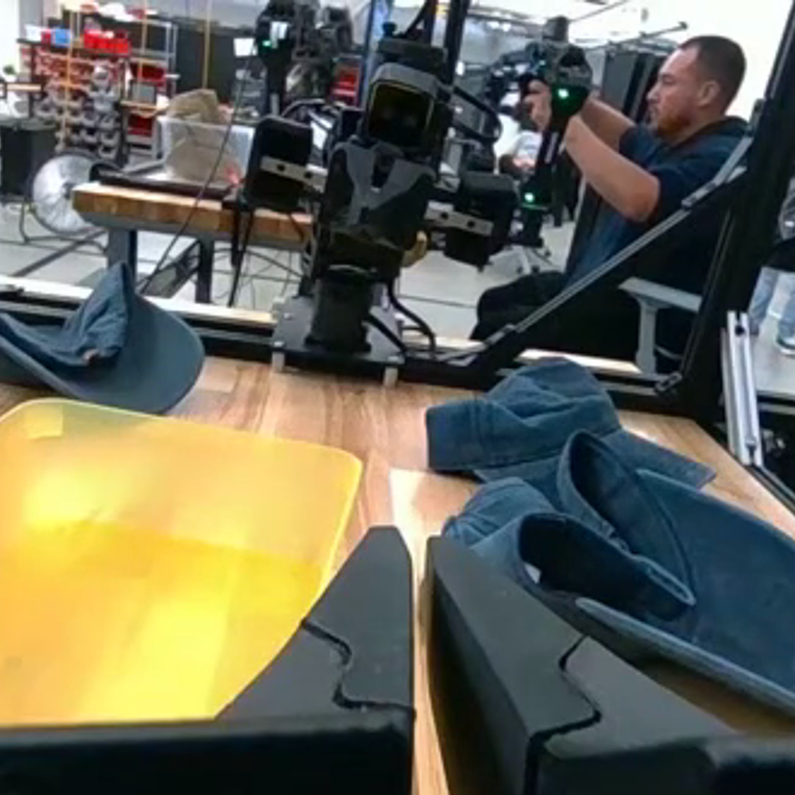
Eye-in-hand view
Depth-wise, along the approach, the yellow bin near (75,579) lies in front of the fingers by 25 cm.
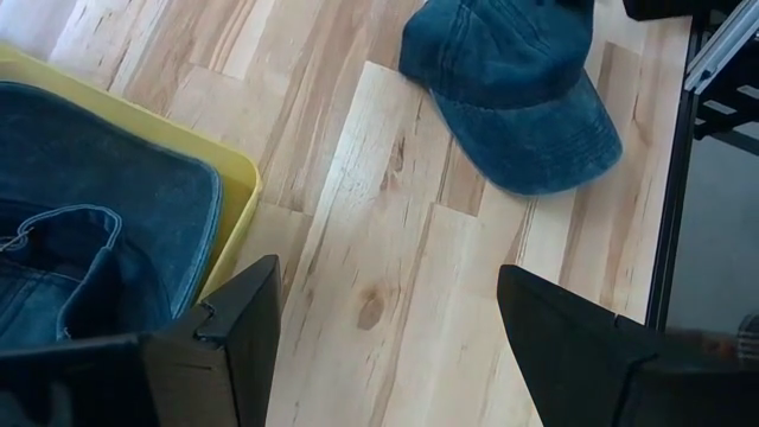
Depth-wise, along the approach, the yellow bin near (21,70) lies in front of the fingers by 15 cm.
